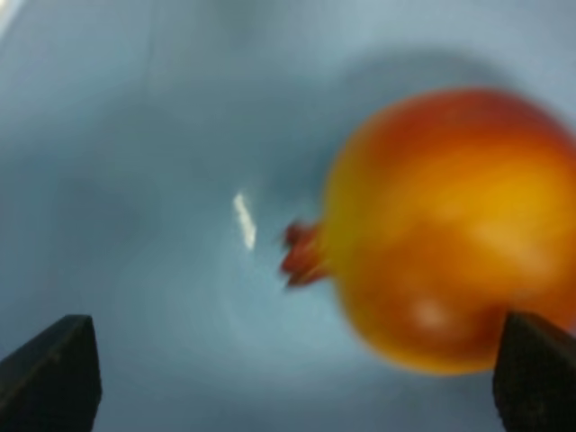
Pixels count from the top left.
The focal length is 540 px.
**Question:** Is the point at (360, 21) in front of the pomegranate at (450, 234), as seen from the camera?
**Answer:** no

**Question:** I want to know how far the point at (573, 45) is from the camera. (Unit: mm)
**Answer:** 159 millimetres

**Question:** Is it the point at (535, 137) or the point at (236, 221) that's farther from the camera?
**Answer:** the point at (236, 221)

**Question:** Guess how far the point at (40, 413) is from the lens. (Unit: mm)
**Answer:** 91 millimetres

**Question:** Distance from camera to the point at (132, 322): does it exceed 280 millimetres?
**Answer:** no

**Question:** How far is the point at (234, 157) from me, looking through this camera (mm)?
**Answer:** 193 millimetres

